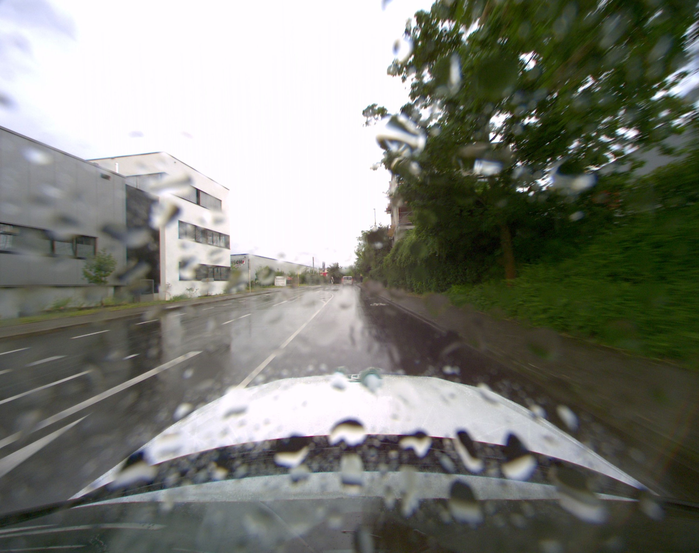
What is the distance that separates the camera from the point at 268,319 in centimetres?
956

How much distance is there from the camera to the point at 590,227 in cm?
786

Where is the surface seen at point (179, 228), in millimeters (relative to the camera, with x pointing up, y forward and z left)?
(4107, 23667, 15846)

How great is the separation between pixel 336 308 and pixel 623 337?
32.2 ft

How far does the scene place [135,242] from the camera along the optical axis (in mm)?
19812

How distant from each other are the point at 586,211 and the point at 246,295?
21.8 metres

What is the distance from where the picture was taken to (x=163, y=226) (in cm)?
2192

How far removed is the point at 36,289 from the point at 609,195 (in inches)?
966

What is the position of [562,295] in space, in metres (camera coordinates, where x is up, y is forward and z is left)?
(-0.47, 5.93, -4.71)

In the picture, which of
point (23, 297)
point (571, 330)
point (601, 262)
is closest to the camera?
point (571, 330)

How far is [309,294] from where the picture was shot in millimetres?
23376

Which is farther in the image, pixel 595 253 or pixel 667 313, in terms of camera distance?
pixel 595 253

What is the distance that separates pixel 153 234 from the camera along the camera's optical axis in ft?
71.0

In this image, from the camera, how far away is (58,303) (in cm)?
1219

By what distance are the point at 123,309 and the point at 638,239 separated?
19.0 metres

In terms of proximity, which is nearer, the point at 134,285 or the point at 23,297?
the point at 23,297

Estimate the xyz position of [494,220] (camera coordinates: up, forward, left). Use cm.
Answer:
(155, 753, -405)

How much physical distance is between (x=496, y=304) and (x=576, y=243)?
9.60 feet

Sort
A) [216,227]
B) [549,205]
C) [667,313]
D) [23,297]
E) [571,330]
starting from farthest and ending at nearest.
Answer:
[216,227] > [23,297] > [549,205] > [571,330] > [667,313]

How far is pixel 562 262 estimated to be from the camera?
7690 millimetres

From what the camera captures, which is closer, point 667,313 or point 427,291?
point 667,313

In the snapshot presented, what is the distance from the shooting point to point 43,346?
13414mm

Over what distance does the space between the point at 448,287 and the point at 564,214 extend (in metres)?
5.96
